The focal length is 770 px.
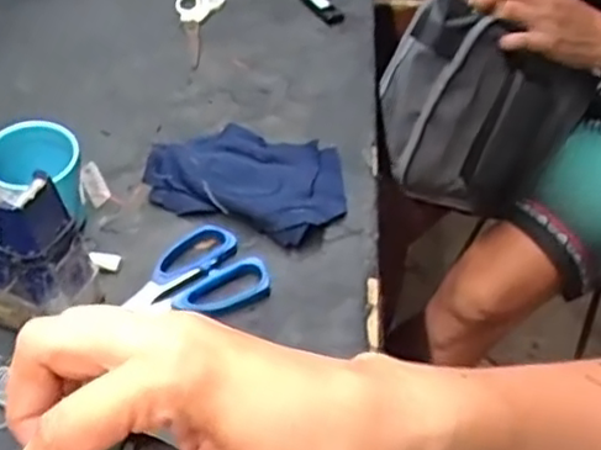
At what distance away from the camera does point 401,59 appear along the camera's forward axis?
83.3 centimetres

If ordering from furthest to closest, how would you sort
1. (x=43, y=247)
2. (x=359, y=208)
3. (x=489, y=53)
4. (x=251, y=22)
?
1. (x=251, y=22)
2. (x=489, y=53)
3. (x=359, y=208)
4. (x=43, y=247)

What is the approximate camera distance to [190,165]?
66.6 cm

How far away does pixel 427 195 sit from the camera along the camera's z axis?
887 millimetres

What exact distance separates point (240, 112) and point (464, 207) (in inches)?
13.19

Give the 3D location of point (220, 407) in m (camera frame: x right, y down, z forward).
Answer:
(-0.023, 0.051, 0.220)

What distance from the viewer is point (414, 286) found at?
1.665 meters

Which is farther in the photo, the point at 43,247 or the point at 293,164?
the point at 293,164

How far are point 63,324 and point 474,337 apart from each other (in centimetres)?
79.0

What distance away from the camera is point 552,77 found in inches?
34.44

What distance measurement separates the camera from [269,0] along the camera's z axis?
94.5 cm

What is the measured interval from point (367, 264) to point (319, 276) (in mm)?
44

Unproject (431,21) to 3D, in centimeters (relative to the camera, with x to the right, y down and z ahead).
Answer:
(13.7, -21.5, 81.6)

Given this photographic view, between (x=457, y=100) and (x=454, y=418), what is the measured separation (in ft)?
2.058

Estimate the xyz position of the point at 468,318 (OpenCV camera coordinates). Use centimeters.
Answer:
(19.7, 11.0, 93.6)

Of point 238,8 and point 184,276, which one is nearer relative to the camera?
point 184,276

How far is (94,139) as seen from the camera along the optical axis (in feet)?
2.394

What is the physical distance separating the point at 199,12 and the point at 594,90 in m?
0.493

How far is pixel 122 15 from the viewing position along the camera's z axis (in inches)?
34.74

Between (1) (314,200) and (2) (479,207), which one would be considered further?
(2) (479,207)

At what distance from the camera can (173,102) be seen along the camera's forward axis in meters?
0.776

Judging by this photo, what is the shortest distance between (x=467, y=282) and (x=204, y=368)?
2.420ft

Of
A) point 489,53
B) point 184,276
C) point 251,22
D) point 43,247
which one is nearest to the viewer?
point 43,247
